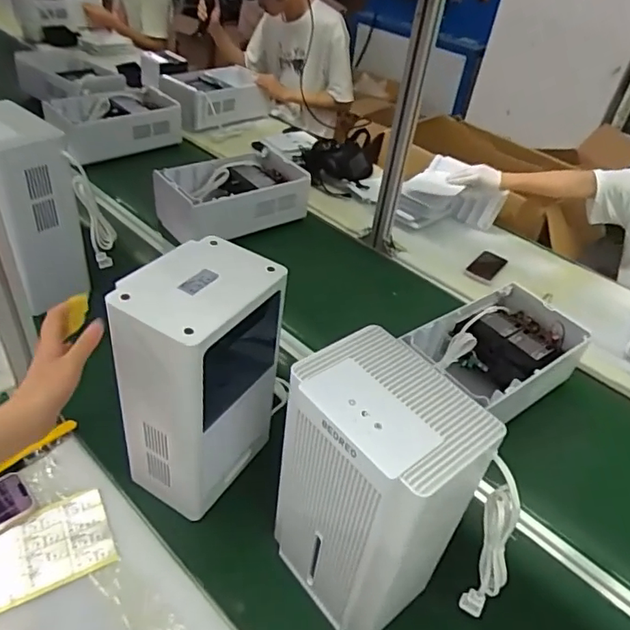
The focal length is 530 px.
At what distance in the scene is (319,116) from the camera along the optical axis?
1.986m

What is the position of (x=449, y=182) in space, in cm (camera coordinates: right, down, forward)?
(36.7, -36.0, 144.9)

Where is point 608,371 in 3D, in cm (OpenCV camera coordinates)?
(61.0, 11.7, 110.6)

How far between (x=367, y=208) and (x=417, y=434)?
3.597 ft

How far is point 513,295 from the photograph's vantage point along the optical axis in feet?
3.661

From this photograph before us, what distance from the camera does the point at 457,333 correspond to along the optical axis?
1.033 m

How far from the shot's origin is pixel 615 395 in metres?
1.091

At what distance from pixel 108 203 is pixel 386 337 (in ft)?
3.228

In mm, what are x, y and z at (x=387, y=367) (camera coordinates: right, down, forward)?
(80, 57, 581)

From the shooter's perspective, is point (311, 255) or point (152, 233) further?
point (311, 255)

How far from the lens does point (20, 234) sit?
0.947m

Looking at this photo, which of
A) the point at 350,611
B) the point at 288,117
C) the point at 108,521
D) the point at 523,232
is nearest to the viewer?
the point at 350,611

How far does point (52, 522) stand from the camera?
741mm

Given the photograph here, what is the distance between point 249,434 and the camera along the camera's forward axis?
0.810m

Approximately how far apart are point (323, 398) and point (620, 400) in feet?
2.719

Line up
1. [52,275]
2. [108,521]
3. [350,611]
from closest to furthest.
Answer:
[350,611] < [108,521] < [52,275]

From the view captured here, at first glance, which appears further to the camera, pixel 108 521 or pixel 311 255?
pixel 311 255

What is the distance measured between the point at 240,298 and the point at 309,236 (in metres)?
0.939

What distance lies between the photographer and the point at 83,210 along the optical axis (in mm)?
1020

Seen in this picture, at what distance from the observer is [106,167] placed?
1.587 meters

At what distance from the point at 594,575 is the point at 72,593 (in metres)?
0.720

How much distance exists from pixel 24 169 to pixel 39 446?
1.516 ft

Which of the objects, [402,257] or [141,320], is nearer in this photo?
[141,320]
